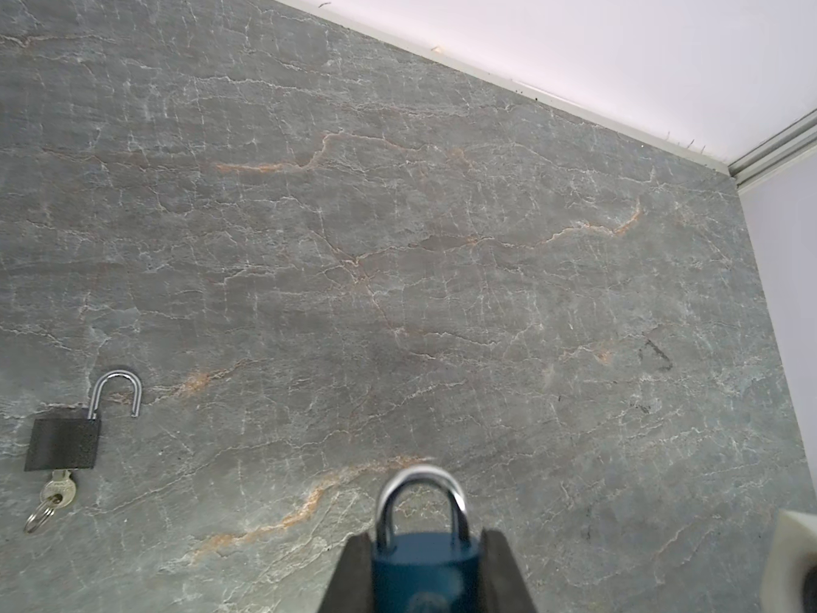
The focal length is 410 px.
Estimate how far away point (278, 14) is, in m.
0.405
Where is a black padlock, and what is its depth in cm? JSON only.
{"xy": [62, 447], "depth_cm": 24.3}
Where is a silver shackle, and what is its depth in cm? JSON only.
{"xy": [423, 473], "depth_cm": 9.1}
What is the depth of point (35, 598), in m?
0.231
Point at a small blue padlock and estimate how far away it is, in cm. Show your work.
Position in the image: (423, 564)
Edges: (372, 567), (477, 566)
Apparent size = √((477 − 372)² + (567 − 566)²) = 105 px
Physical size ≈ 2.1 cm
Depth = focal length × physical size ÷ apparent size = 410 × 2.1 ÷ 105 = 8.2 cm
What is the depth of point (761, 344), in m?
0.538
